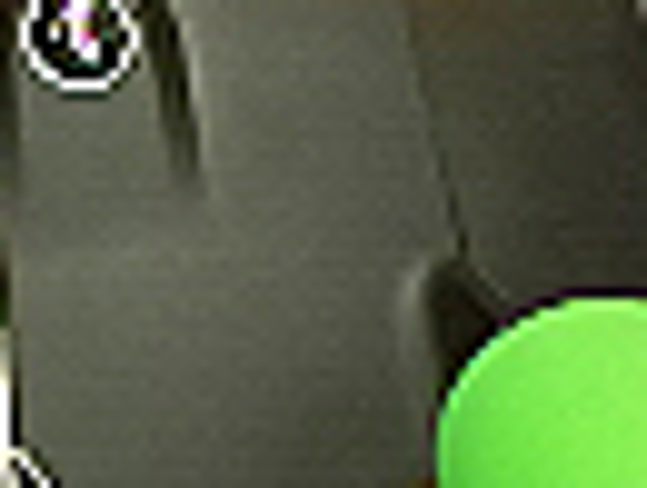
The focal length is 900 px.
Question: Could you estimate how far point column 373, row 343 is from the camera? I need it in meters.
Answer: 0.427

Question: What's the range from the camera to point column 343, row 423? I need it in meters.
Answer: 0.412

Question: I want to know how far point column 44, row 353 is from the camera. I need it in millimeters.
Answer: 403

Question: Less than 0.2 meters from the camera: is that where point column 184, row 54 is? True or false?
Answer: False.

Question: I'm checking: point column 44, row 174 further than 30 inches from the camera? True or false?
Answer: False.

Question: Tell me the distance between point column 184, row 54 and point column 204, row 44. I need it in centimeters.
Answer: 1.2

